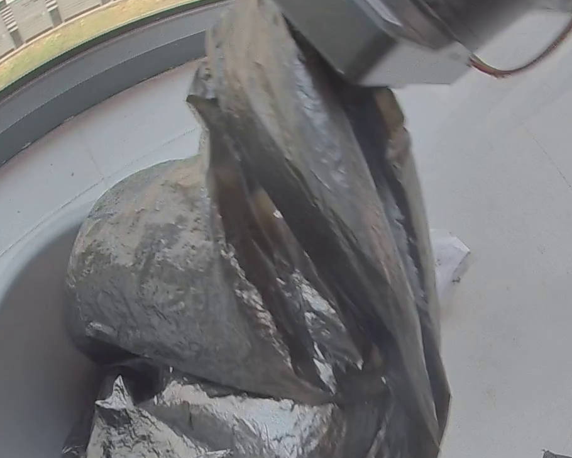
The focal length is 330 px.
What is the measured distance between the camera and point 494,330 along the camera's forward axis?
1.365 feet

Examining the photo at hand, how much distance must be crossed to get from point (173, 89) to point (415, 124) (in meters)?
0.415

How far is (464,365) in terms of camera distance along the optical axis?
1.274 feet

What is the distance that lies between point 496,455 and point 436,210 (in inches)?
15.81

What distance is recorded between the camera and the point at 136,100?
0.511 m

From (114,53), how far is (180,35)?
0.339 feet

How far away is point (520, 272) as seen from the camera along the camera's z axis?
18.38 inches

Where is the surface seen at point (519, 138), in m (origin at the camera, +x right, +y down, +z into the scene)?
(0.504, -0.231, 0.615)

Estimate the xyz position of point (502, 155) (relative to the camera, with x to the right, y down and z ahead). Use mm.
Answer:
(428, -171, 578)

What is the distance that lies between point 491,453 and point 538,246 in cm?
39.2

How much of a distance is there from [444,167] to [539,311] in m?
0.310

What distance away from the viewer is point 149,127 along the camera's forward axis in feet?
1.617

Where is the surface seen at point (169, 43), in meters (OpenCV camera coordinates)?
(-0.192, -0.292, 0.502)

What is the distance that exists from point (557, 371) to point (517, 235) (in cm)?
26.2

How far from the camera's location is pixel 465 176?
0.534 meters

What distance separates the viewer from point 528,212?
52.7cm

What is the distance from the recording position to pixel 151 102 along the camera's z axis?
51.3cm

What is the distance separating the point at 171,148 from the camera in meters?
0.480
